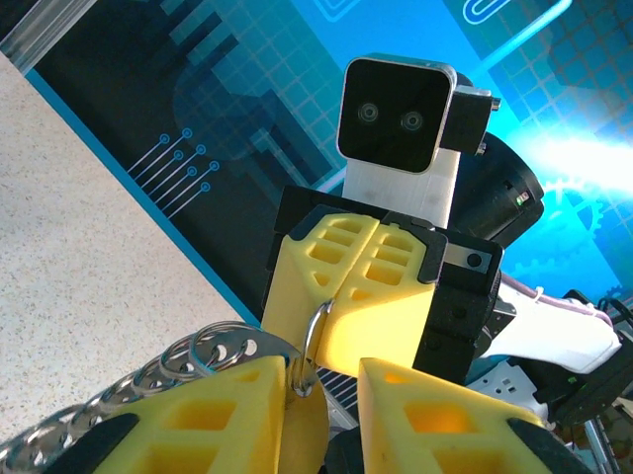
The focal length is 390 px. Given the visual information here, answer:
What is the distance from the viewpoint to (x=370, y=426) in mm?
74

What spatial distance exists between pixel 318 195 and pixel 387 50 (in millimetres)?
553

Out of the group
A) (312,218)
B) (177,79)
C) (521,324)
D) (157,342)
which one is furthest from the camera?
(177,79)

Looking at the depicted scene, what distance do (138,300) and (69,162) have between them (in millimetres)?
242

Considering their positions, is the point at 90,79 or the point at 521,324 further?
the point at 90,79

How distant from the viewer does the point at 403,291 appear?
0.360 feet

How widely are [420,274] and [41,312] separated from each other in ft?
1.32

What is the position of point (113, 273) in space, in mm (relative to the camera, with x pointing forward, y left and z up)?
(495, 263, -48)

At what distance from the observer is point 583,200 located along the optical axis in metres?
0.69

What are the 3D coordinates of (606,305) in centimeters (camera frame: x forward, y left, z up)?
(61.6, -47.0, -11.2)

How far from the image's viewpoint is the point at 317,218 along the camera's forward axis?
14.6 cm

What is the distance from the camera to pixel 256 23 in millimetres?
631

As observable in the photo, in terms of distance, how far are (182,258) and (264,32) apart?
1.326ft

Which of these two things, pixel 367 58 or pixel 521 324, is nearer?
pixel 367 58

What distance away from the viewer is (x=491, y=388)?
17.41 inches

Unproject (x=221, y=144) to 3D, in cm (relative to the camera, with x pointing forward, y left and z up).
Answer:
(68.6, 17.0, 16.4)

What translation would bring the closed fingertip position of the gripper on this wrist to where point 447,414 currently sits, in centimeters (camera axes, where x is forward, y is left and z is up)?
(-2.2, -2.3, 0.1)

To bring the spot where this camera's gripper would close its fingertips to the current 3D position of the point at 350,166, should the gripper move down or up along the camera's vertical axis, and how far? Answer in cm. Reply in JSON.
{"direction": "up", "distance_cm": 6.6}

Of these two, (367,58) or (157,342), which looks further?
(157,342)

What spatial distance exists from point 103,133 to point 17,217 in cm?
31.7

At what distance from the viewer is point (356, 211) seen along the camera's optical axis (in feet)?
0.55

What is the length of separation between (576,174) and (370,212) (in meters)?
0.68

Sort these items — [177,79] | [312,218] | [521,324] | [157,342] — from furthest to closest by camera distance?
[177,79], [157,342], [521,324], [312,218]

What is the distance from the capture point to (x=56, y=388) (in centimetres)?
34.2

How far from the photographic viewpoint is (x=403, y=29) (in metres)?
0.62

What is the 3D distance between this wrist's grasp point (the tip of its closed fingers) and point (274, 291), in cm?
3.8

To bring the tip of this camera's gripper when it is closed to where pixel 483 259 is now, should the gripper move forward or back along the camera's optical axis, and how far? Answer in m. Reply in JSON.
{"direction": "forward", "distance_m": 0.076}
